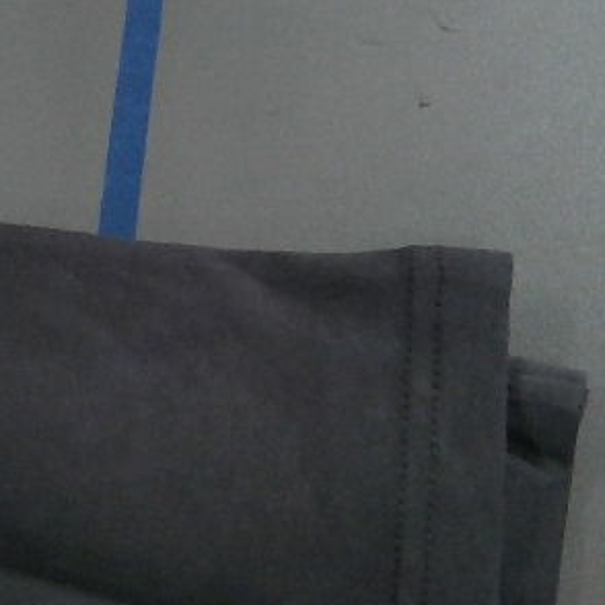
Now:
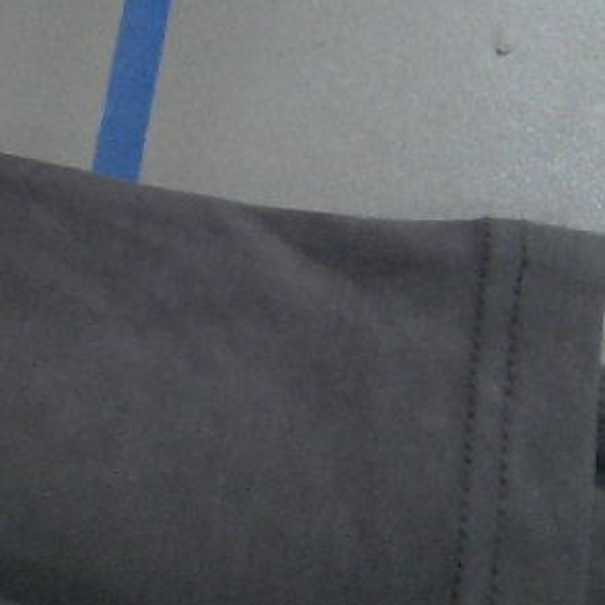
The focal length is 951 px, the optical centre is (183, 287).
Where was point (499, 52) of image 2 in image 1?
[421, 105]
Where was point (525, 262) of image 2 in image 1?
[443, 279]
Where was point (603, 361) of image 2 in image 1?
[511, 354]
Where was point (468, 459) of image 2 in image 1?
[407, 442]
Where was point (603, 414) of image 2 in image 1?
[514, 397]
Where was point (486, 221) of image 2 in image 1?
[410, 248]
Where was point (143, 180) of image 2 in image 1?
[138, 234]
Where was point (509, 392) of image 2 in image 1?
[438, 384]
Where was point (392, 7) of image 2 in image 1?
[329, 75]
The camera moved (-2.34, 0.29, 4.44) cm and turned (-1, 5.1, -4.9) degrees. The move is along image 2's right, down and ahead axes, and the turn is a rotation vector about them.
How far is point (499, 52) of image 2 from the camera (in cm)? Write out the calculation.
Same point in image 1: (421, 105)
Lens distortion: small
Without the rotation = (421, 105) rotated by (1, -5.1, 4.9) degrees = (349, 108)
Shift in x = 349 - 499 = -150 px
Pixels from centre = 349 - 183 = 166 px
Depth = (focal length * move right - pixels from centre * move ahead) / shift = (951 * (-2.34) - 166 * 4.44) / (-150) = (-2225.34 - 737.04) / (-150) = -2962.38 / (-150) = 19.7 cm
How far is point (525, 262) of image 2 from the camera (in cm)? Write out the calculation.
Same point in image 1: (443, 279)
Lens distortion: small
Without the rotation = (443, 279) rotated by (1, -5.1, 4.9) degrees = (355, 281)
Shift in x = 355 - 525 = -170 px
Pixels from centre = 355 - 183 = 172 px
Depth = (focal length * move right - pixels from centre * move ahead) / shift = (951 * (-2.34) - 172 * 4.44) / (-170) = (-2225.34 - 763.68) / (-170) = -2989.02 / (-170) = 17.6 cm
